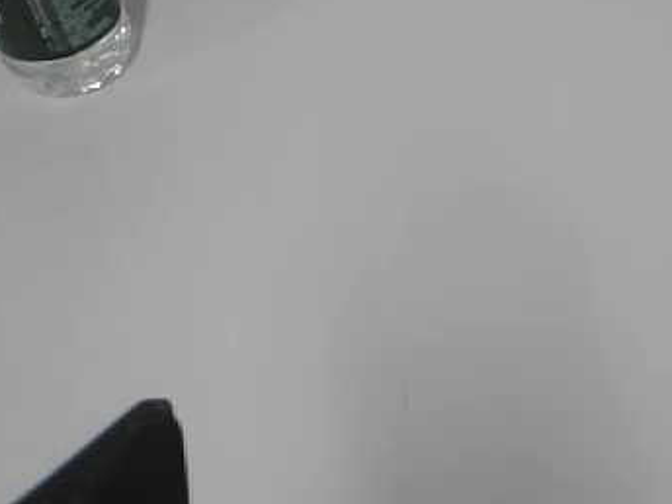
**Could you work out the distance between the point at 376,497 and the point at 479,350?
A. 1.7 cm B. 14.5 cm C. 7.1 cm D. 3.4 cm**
C

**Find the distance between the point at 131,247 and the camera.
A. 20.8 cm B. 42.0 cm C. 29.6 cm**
B

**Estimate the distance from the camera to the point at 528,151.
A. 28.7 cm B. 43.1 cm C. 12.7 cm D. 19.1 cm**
B

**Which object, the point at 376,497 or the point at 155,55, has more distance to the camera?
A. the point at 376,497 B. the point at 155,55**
B

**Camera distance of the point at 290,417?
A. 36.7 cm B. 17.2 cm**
A

